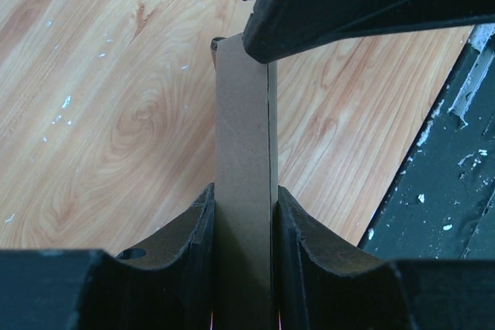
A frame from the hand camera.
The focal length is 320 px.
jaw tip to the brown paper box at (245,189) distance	3.8 cm
